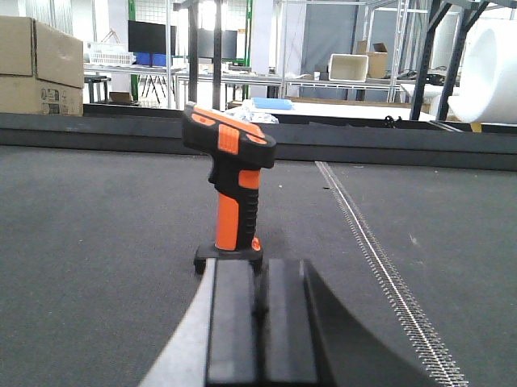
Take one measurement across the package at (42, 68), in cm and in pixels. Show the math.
Physical size ~ 20.9 cm
Edge pixels: (42, 23), (42, 113)
Size in the image = 113 - 23 = 90 px
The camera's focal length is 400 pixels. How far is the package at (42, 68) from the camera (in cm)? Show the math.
Depth = focal length * physical size / size in the image = 400 * 20.9 / 90 = 92.9 cm
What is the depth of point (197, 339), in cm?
8.5
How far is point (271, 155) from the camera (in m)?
0.423
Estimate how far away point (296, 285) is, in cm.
10.1
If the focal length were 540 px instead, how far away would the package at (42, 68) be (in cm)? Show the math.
Depth = focal length * physical size / size in the image = 540 * 20.9 / 90 = 125.4 cm
